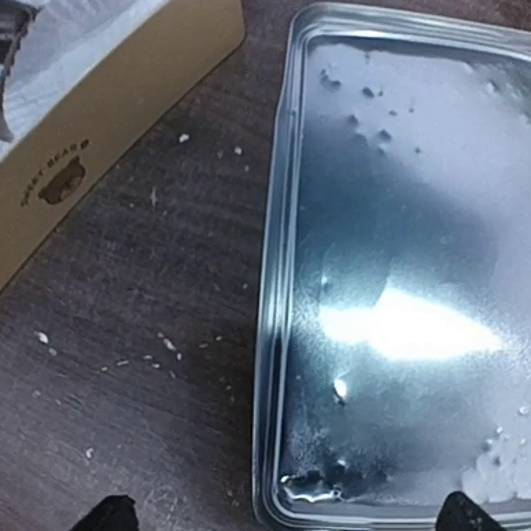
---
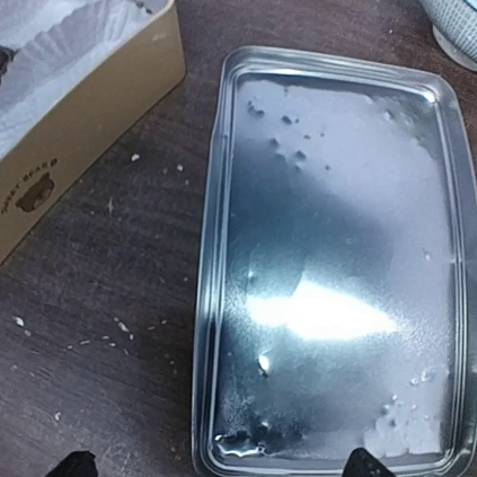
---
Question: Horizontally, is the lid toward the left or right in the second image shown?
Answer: right

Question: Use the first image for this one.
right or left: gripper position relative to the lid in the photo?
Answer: left

